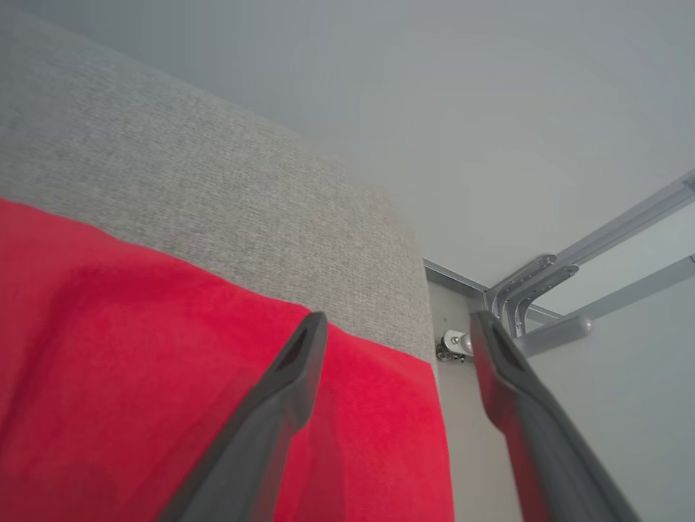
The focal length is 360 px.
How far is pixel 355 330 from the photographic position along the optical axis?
0.215 m

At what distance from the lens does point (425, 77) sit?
447 millimetres

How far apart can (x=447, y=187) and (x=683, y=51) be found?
31.8 centimetres

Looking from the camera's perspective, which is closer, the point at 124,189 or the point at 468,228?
the point at 124,189

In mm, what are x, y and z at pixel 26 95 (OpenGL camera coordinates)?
(-164, 84, -203)

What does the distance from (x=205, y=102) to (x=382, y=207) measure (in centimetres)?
14.5

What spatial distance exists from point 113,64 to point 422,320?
259 mm

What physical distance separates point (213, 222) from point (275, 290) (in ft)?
0.166

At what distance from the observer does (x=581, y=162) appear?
0.477 m

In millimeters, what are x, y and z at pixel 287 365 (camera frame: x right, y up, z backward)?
(-14, -25, -86)

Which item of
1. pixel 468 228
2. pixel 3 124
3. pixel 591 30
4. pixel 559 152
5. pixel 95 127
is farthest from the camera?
pixel 468 228

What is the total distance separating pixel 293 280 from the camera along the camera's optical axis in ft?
0.701

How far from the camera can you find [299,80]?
47.8cm

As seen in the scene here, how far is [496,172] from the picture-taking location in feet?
1.705

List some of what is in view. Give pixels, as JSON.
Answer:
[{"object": "garment", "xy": [111, 349]}]

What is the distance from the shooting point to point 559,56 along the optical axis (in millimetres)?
400

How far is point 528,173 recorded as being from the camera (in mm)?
507

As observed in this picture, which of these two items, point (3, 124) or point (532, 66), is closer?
point (3, 124)
